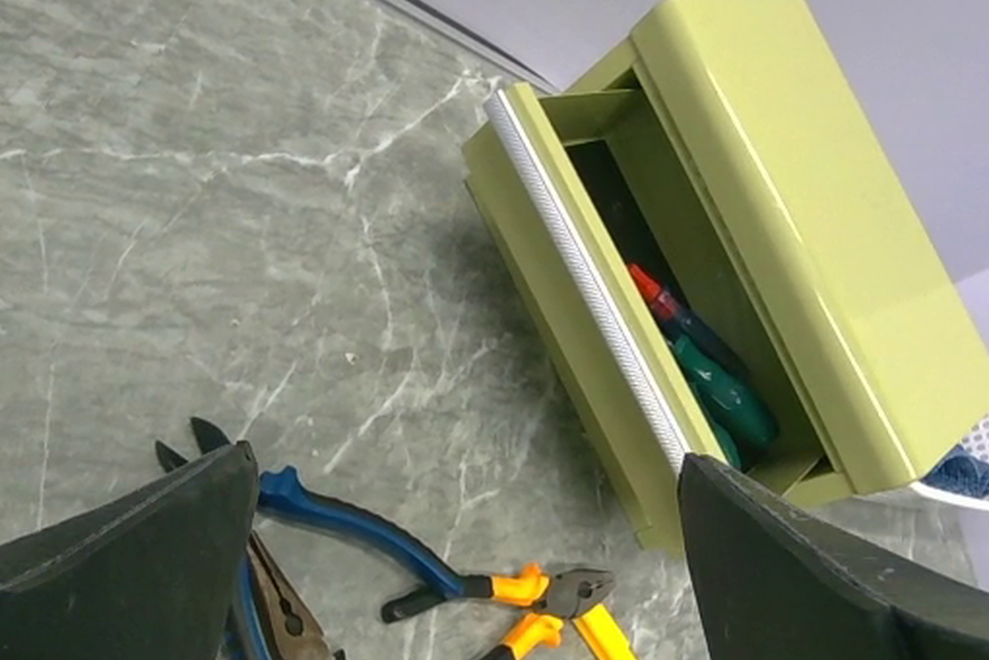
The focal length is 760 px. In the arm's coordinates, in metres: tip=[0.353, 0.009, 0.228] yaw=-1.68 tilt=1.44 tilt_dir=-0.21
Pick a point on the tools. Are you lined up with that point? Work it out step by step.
Tools: pixel (514, 589)
Going straight down, the gripper lands at: (149, 635)
Offset right in the picture: about 0.170 m
Offset up in the picture: about 0.044 m
Picture right, in the arm's axes = (cos(yaw), sin(yaw)) = (cos(-1.68), sin(-1.68)) = (-0.109, -0.994)
Picture up, in the arm's axes = (-sin(yaw), cos(yaw)) = (0.994, -0.109)
Move = offset right * picture right + offset up * picture up = 0.170 * (-0.109, -0.994) + 0.044 * (0.994, -0.109) = (0.025, -0.174) m
Target = tip + move = (0.353, 0.009) + (0.025, -0.174) = (0.378, -0.165) m
Length of the move = sqrt(0.025^2 + (-0.174)^2) = 0.176 m
Lined up (within 0.02 m)? 0.176 >= 0.02, so no
